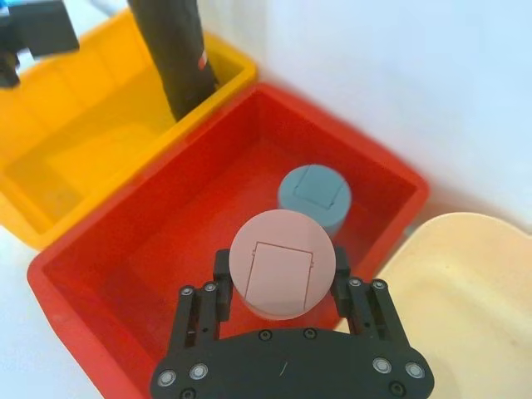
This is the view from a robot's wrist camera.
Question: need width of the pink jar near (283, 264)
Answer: My estimate is 4.8 centimeters.

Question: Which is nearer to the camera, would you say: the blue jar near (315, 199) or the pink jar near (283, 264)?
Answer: The nearer one is the pink jar.

